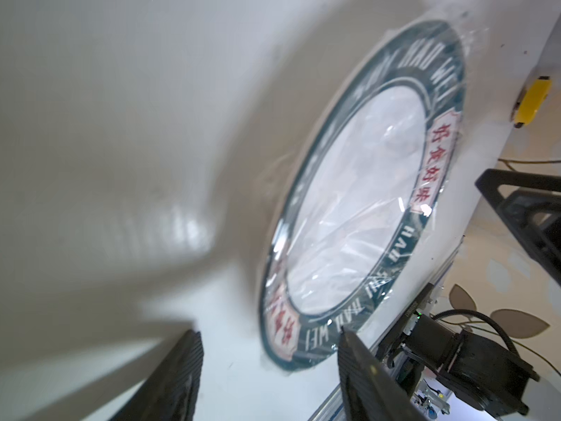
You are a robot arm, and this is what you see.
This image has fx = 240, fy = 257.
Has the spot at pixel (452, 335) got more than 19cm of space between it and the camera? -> Yes
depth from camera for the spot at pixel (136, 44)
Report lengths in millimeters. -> It's 46mm away.
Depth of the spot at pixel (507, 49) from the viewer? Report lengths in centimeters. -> 22.6cm.
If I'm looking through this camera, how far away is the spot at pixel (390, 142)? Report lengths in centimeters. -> I'd estimate 12.6cm.
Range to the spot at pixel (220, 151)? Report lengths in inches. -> 2.7in.
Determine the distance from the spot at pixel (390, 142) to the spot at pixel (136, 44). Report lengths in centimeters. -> approx 11.8cm
